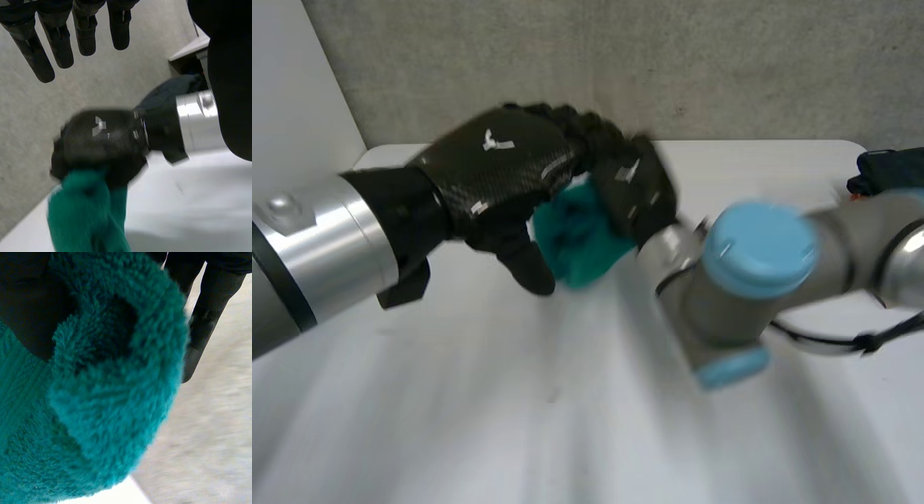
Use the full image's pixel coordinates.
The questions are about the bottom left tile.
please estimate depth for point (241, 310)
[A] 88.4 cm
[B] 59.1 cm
B
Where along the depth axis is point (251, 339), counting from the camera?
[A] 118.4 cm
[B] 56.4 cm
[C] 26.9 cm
B
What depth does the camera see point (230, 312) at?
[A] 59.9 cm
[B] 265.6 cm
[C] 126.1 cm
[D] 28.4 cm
A
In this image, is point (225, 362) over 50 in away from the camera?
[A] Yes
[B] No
B
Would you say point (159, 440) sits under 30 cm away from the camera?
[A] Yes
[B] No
B
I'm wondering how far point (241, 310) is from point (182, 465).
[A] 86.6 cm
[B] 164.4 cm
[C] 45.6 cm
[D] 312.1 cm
C
